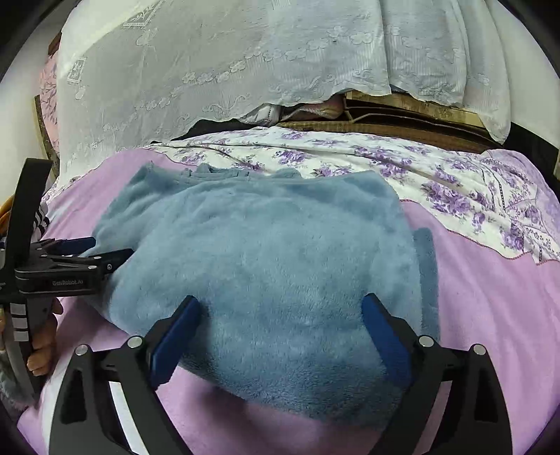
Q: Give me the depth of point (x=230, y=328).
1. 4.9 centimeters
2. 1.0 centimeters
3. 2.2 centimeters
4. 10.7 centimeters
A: 4
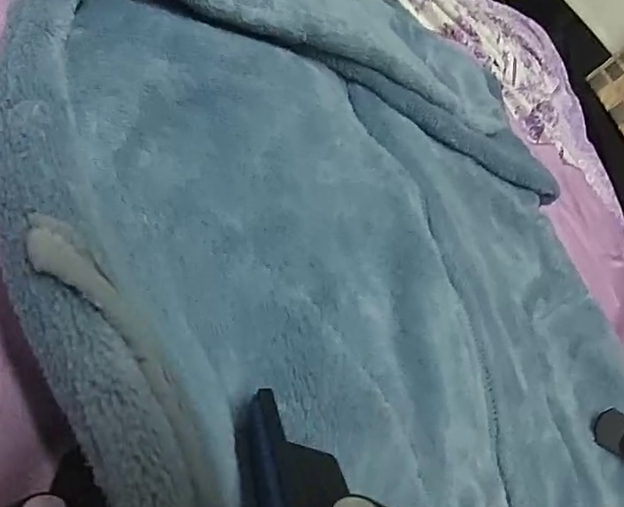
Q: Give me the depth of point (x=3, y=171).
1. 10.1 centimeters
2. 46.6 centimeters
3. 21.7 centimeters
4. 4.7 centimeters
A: 1
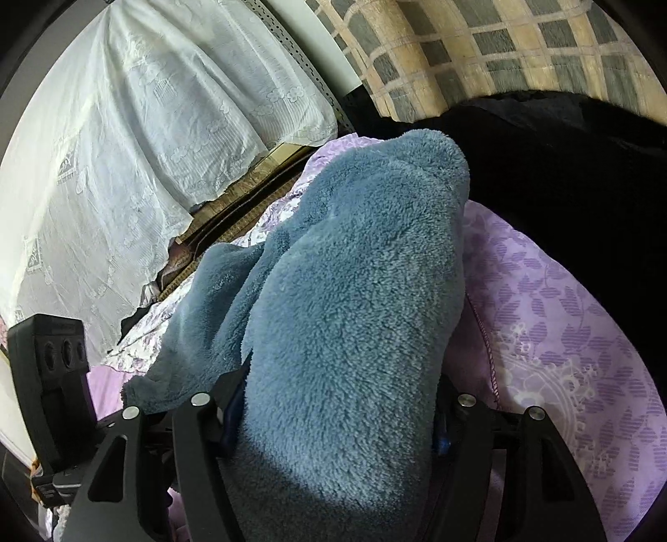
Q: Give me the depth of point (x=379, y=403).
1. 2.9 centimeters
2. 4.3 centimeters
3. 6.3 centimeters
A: 3
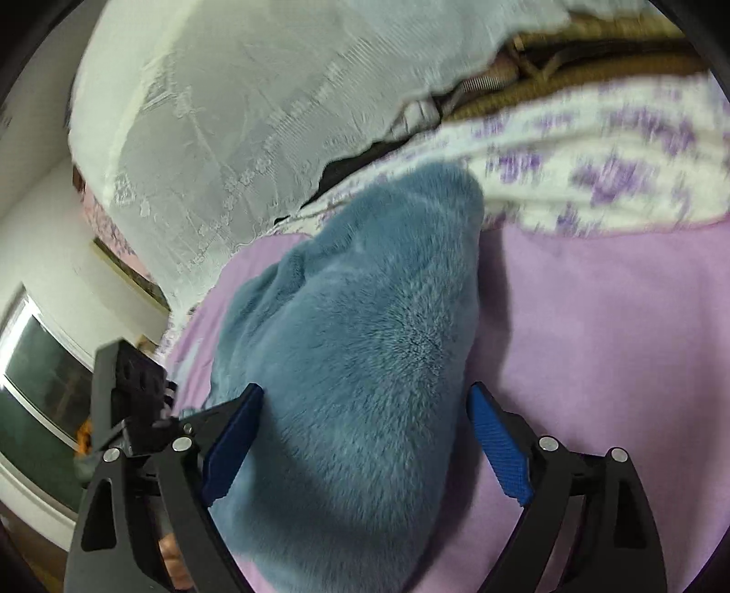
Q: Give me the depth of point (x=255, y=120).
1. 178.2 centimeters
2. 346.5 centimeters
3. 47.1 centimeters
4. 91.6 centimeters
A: 3
